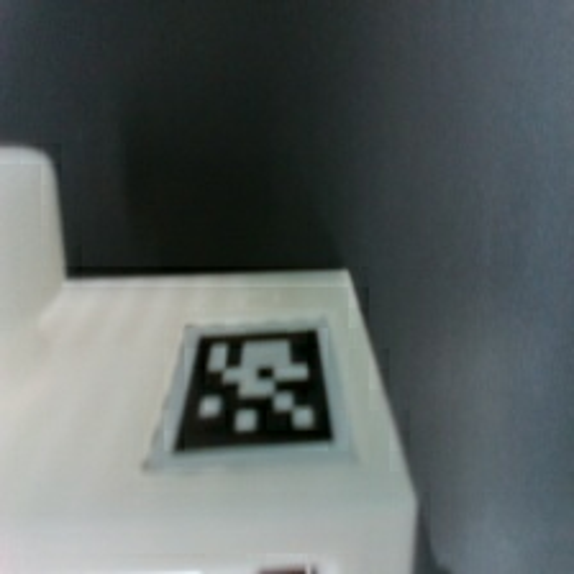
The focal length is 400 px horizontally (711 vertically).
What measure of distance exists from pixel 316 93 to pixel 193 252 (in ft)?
0.099

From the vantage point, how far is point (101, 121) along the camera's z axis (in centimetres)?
7.6

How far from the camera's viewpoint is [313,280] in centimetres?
8.2

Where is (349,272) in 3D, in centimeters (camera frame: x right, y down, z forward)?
(1.2, -0.1, 8.4)

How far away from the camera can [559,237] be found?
0.085 m

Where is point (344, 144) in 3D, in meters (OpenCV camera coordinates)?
(0.010, -0.015, 0.079)

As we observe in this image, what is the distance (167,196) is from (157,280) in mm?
10

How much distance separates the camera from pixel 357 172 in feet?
0.263

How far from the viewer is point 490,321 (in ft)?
0.288

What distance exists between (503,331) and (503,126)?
0.083ft

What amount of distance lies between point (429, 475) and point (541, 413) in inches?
1.05

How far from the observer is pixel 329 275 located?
82 millimetres

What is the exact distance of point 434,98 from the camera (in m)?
0.078

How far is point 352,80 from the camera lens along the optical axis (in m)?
0.077

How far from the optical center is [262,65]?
7.5cm

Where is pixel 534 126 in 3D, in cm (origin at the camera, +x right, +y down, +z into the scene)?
(4.8, -1.7, 8.0)

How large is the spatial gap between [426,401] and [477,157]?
0.031 metres
